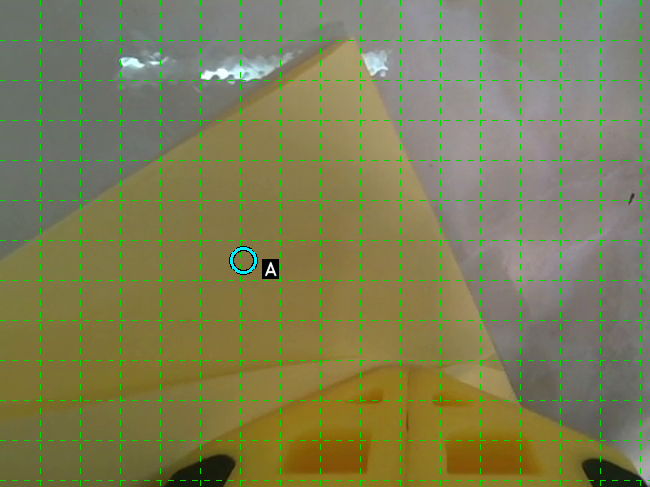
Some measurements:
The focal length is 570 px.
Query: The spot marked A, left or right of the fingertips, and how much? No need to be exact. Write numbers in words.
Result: left two centimetres
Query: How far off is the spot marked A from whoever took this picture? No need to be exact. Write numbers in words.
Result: seven centimetres
